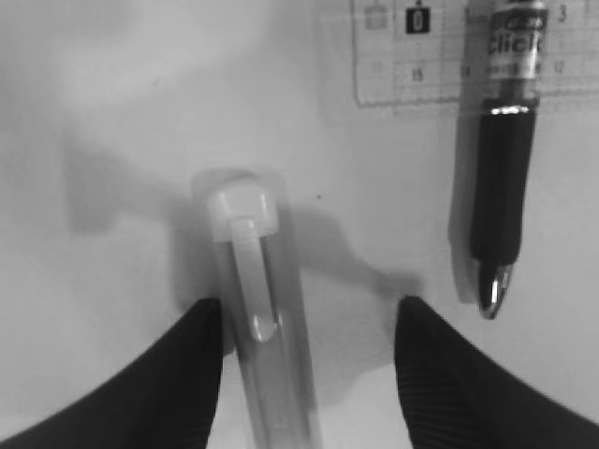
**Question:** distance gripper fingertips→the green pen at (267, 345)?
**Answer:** 1.2 cm

